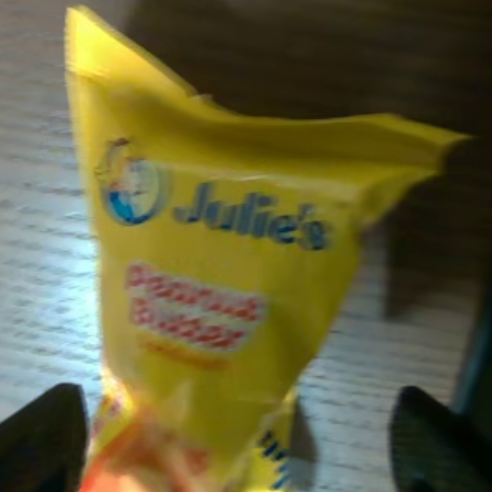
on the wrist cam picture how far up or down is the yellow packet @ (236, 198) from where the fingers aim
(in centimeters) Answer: 4.5 up
